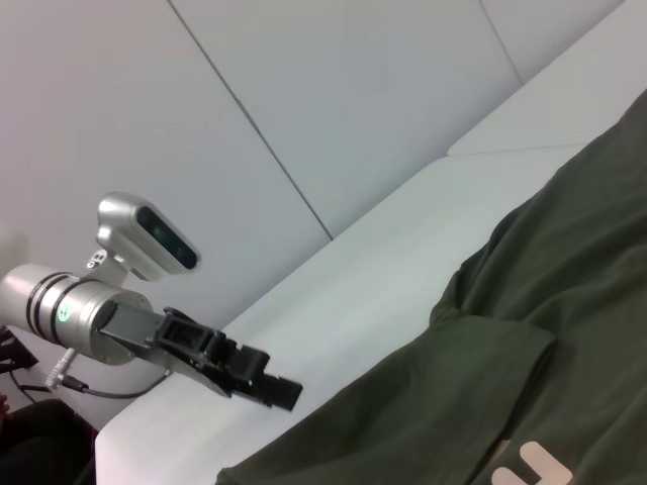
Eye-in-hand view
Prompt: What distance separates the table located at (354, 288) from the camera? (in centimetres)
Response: 66.3 centimetres

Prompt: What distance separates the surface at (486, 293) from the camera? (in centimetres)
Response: 47.1 centimetres

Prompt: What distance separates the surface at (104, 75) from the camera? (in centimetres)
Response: 74.2 centimetres

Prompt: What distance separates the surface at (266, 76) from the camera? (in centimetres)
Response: 81.5 centimetres

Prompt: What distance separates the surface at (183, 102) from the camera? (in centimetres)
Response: 78.0 centimetres

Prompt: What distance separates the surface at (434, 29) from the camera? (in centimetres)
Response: 89.3 centimetres

